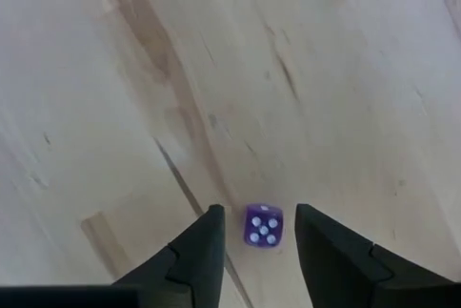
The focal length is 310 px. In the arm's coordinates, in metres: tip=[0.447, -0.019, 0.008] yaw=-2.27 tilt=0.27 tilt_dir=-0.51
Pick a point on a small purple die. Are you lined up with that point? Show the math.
Small purple die: pixel (262, 226)
Going straight down, the gripper lands at: (266, 217)
Error right in the image ≈ -0.002 m
Error up in the image ≈ -0.003 m
Image right, in the arm's axes = (cos(yaw), sin(yaw)) = (cos(-2.27), sin(-2.27)) = (-0.644, -0.765)
Image up, in the arm's axes = (-sin(yaw), cos(yaw)) = (0.765, -0.644)
Move = error right · image right + error up · image up = -0.002 · (-0.644, -0.765) + (-0.003) · (0.765, -0.644) = (-0.001, 0.003) m
New position = tip + move = (0.447, -0.019) + (-0.001, 0.003) = (0.446, -0.016) m
Length of the move = √((-0.001)² + 0.003²) = 0.003 m
Lined up (within 0.02 m)? 0.003 < 0.02, so yes
